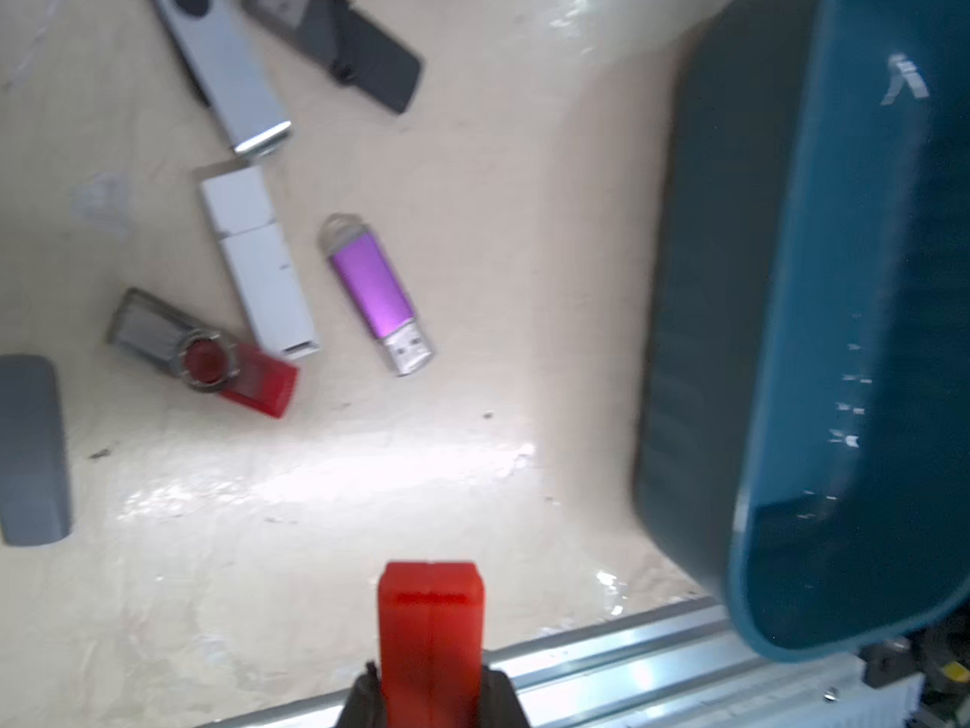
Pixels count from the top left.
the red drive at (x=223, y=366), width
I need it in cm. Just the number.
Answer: 1.7
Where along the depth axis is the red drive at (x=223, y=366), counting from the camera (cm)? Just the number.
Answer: 15.1
